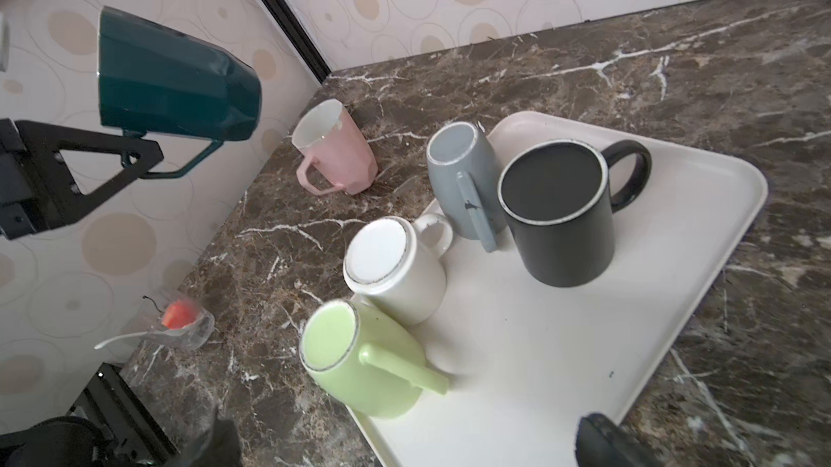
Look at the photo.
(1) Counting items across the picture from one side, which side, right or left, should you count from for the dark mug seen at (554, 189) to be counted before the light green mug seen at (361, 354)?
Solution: Right.
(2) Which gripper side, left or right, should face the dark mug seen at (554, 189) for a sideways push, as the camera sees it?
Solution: Right.
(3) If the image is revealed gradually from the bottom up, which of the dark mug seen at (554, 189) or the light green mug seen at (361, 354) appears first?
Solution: The light green mug.
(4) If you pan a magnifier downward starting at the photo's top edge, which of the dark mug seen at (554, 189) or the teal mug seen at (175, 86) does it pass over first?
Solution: The teal mug.
